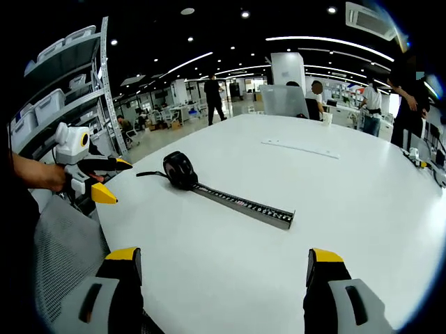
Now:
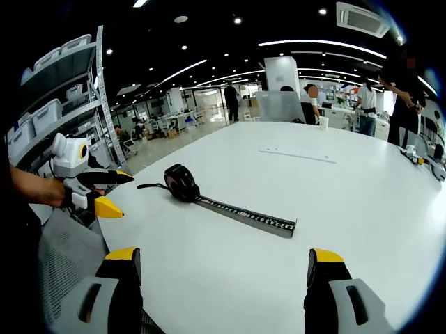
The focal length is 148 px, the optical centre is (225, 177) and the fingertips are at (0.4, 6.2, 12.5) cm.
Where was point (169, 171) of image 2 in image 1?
[168, 158]
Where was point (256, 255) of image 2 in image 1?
[251, 245]
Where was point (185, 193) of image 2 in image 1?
[182, 180]
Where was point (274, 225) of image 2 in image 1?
[271, 215]
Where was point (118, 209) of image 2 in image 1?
[113, 196]
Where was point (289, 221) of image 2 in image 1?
[287, 212]
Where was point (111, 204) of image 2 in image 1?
[107, 190]
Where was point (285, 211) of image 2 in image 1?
[283, 202]
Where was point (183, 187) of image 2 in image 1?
[181, 174]
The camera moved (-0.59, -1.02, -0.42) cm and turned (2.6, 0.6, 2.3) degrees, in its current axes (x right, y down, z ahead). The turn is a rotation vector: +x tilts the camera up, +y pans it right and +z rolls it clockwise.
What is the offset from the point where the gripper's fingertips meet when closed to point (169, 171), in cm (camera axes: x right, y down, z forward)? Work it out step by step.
Match in image 1: (168, 158)
Lens distortion: small
Corrected for the turn = (168, 158) rotated by (-2.6, -0.6, -2.3) degrees = (166, 167)
Shift in y = 167 − 171 = -4 px, too small to triangulate
Estimated depth ≈ 33.9 cm
Right of the camera ≈ -13.4 cm
Down from the camera ≈ -1.4 cm
From the fingertips = (right, down, depth) − fingertips = (-13.4, -1.4, 33.9) − (0.4, 6.2, 12.5) = (-13.8, -7.6, 21.4) cm
Between the fingers? no
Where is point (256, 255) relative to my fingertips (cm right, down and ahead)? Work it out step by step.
Match in image 1: (251, 245)
Lens distortion: too large to triangulate
Estimated depth ≈ 20.2 cm
Right of the camera ≈ 4.8 cm
Down from the camera ≈ 12.0 cm
From the fingertips = (right, down, depth) − fingertips = (4.8, 12.0, 20.2) − (0.4, 6.2, 12.5) = (4.4, 5.8, 7.7) cm
Between the fingers? no
